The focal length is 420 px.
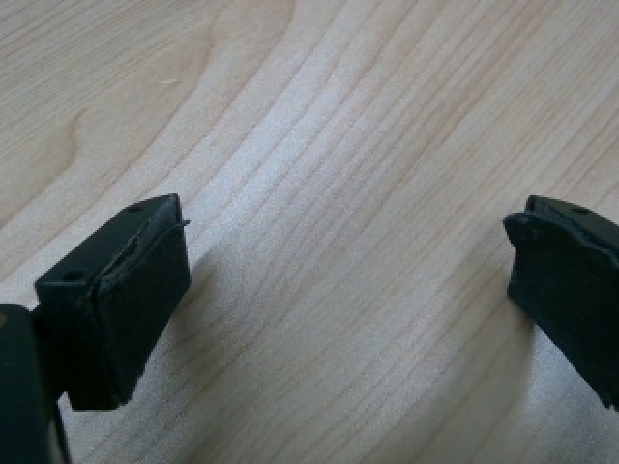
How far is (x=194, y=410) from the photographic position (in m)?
0.090

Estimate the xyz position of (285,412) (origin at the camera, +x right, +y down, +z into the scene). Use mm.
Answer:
(-5, 38, 89)

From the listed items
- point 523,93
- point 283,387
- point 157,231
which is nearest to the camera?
point 157,231

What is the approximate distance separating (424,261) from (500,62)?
74mm

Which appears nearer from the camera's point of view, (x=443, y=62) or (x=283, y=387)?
(x=283, y=387)

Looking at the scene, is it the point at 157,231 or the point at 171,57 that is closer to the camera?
the point at 157,231

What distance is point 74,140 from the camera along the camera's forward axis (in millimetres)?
119

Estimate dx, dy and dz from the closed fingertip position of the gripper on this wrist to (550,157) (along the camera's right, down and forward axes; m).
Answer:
(0.054, -0.023, 0.003)

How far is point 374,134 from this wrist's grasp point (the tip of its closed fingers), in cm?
3.1

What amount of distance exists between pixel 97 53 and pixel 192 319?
0.093 metres

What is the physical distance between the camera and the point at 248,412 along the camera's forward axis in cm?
8.9

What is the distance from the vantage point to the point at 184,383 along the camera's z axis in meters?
0.092

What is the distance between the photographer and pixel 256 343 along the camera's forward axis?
0.095m

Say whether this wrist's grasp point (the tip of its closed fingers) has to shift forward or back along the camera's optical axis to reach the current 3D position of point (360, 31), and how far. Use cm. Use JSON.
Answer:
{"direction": "forward", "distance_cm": 2.4}

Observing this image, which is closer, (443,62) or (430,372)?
(430,372)

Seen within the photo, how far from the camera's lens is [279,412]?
0.291 feet

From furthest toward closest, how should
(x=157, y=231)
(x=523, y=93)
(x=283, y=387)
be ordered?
(x=523, y=93)
(x=283, y=387)
(x=157, y=231)

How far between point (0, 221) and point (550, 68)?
0.163 meters

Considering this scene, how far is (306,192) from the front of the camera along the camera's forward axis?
4.37 inches

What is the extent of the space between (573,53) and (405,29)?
0.177 feet

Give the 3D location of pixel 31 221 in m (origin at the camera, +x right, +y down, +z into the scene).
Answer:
(-0.071, -0.003, 0.109)

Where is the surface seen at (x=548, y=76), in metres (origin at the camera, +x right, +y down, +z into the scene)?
(0.074, -0.048, 0.127)

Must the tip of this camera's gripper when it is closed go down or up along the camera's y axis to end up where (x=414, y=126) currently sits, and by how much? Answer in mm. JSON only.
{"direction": "up", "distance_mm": 32}

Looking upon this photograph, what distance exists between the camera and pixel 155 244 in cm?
6.8

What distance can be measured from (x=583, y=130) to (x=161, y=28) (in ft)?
0.439

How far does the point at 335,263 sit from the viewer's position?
10.2 centimetres

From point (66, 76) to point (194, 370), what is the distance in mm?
99
